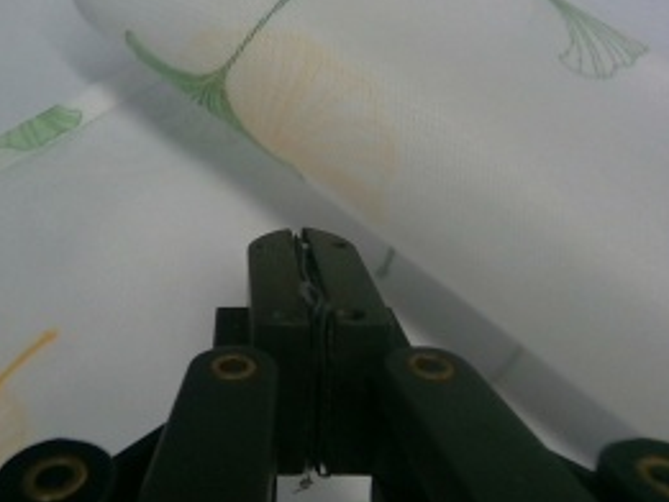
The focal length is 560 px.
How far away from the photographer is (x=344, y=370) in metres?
0.079

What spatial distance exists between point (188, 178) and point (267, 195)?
0.022 meters

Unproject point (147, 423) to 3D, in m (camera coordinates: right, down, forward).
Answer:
(-0.041, 0.038, 0.117)

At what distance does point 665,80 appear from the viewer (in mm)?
163

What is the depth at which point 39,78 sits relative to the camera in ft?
0.517

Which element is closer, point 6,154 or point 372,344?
point 372,344

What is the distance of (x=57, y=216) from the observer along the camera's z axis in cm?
13.8

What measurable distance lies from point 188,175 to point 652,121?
121 mm

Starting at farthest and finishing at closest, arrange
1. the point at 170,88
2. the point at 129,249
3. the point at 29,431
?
the point at 170,88, the point at 129,249, the point at 29,431

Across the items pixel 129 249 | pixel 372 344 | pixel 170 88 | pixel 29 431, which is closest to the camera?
pixel 372 344

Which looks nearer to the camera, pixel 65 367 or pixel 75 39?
pixel 65 367

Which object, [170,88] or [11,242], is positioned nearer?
[11,242]

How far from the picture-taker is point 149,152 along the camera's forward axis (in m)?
0.147

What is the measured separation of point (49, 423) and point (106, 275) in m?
0.037

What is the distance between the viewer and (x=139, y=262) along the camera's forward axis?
133mm

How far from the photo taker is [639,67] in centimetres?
16.4

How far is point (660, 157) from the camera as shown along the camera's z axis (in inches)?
5.99

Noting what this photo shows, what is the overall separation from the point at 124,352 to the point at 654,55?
162 mm

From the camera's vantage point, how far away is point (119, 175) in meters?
0.144

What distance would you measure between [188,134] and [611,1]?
0.129m

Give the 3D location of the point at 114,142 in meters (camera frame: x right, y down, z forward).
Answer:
(-0.062, -0.031, 0.148)

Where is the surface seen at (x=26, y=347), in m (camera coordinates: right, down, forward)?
(-0.072, 0.023, 0.122)

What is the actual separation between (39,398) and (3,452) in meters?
0.013
